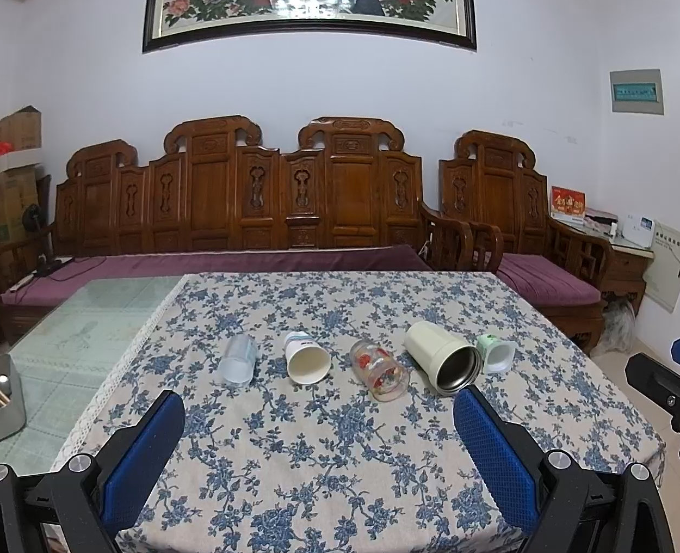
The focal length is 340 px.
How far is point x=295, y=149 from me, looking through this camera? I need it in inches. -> That's 62.9 in.
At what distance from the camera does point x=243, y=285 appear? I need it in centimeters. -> About 89.9 cm.
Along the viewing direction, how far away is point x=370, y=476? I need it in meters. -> The camera is 0.361 m from point x=370, y=476.
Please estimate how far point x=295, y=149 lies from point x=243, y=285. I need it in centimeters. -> Straight line: 96.8 cm.
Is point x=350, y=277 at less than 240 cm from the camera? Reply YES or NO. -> YES
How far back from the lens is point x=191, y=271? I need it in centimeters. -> It's about 131.6 cm away.
